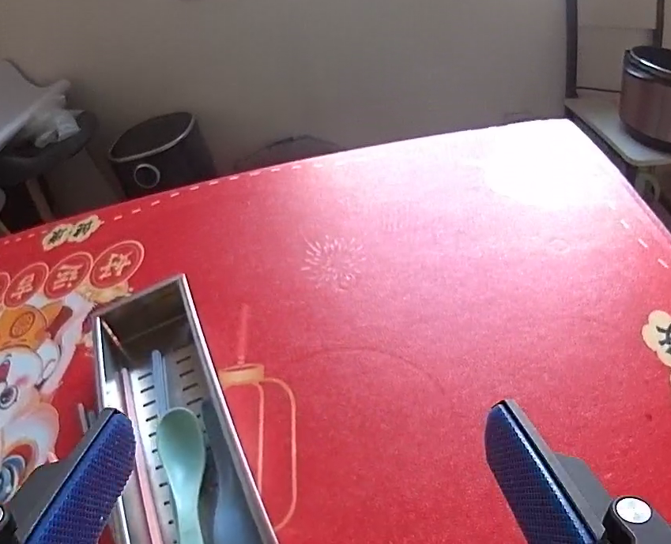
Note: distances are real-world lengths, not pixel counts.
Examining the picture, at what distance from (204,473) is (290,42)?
1.13 m

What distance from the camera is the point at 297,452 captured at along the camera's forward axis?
12.74 inches

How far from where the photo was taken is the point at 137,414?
366mm

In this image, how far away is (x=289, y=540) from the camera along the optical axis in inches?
10.84

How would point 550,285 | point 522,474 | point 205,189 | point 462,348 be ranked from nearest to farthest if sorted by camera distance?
point 522,474 → point 462,348 → point 550,285 → point 205,189

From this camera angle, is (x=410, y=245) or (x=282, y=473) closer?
(x=282, y=473)

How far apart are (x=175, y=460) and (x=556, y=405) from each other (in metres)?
0.27

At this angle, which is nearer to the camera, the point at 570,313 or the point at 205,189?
the point at 570,313

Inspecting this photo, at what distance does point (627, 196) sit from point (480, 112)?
0.96 meters

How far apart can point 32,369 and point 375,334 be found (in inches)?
13.68

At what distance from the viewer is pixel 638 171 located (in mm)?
1052

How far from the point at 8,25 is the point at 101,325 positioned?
118.4cm

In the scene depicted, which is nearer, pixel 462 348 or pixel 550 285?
pixel 462 348

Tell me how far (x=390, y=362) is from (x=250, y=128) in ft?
3.59

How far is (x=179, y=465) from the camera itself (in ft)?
1.02

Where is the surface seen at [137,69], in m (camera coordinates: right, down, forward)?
(-0.525, -0.552, 1.163)

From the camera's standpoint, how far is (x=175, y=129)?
114.4 cm

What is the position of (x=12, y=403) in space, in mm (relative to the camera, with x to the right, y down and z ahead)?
(-319, 130, 394)

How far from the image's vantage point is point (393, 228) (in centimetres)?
48.5

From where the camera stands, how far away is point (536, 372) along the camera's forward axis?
0.34 metres

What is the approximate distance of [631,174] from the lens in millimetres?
1072

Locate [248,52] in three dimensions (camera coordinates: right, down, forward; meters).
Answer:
(-0.219, -0.575, 1.171)

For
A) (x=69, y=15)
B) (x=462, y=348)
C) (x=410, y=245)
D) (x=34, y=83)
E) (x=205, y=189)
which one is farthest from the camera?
(x=34, y=83)
